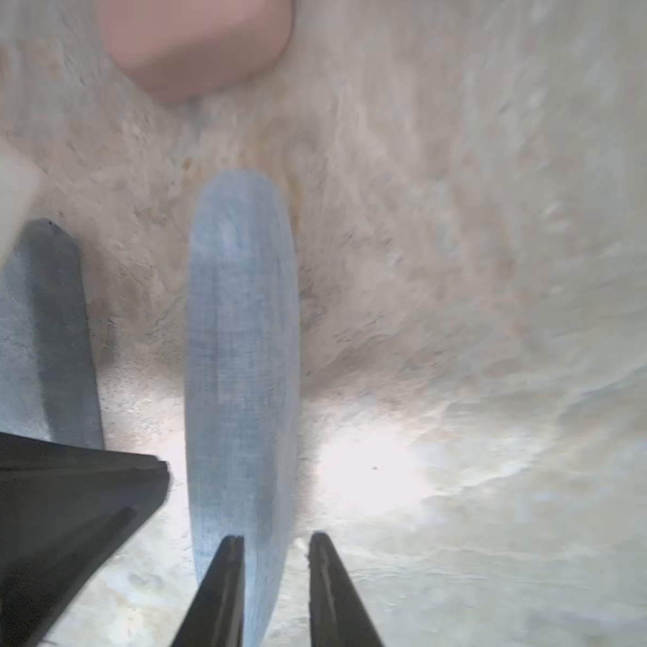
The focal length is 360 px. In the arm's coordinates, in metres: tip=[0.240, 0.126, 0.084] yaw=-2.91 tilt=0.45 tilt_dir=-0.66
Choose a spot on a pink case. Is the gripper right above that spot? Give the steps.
Pink case: at (187, 48)
Spot straight below the gripper: (326, 436)
Offset right in the picture ≈ -0.049 m
Offset up in the picture ≈ 0.142 m
Picture right, in the arm's axes = (cos(yaw), sin(yaw)) = (cos(-2.91), sin(-2.91)) = (-0.973, -0.230)
Picture up, in the arm's axes = (-sin(yaw), cos(yaw)) = (0.230, -0.973)
Move = offset right × picture right + offset up × picture up = -0.049 × (-0.973, -0.230) + 0.142 × (0.230, -0.973) = (0.080, -0.127) m
New position = tip + move = (0.240, 0.126) + (0.080, -0.127) = (0.320, -0.001) m
Length of the move = √(0.080² + (-0.127)²) = 0.150 m
Lined up (within 0.02 m)? 0.150 ≥ 0.02, so no
